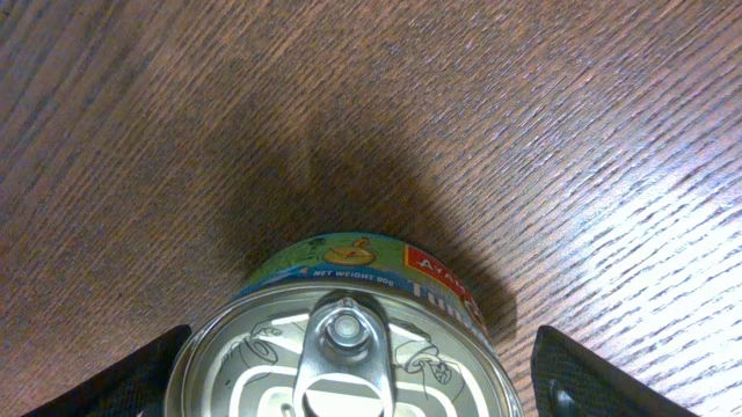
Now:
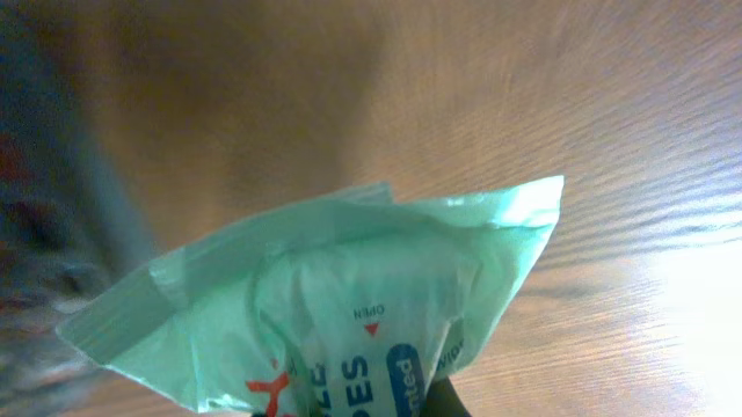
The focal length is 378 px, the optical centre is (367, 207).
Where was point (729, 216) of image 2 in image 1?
out of view
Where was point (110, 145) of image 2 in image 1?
out of view
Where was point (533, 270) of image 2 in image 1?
out of view
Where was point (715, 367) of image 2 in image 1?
out of view
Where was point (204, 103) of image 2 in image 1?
out of view
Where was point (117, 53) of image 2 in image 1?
out of view
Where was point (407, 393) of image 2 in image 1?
on the gripper
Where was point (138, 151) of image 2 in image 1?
out of view
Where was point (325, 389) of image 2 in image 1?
on the gripper
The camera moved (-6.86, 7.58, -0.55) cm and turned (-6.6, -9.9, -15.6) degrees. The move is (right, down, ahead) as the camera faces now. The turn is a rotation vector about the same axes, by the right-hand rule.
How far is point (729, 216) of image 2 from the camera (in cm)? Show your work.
Match in image 1: out of view, so can't triangulate
Estimated depth ≈ 12.1 cm
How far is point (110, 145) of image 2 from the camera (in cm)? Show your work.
Match in image 1: out of view, so can't triangulate
Estimated depth ≈ 20.8 cm
